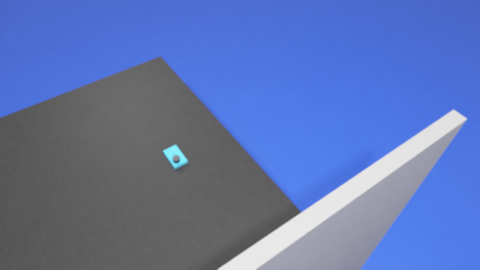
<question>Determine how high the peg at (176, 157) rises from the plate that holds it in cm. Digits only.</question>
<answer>1.4</answer>
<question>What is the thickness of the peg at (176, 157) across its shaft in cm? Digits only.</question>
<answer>2.1</answer>
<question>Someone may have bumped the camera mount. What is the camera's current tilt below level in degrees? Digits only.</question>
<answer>49</answer>
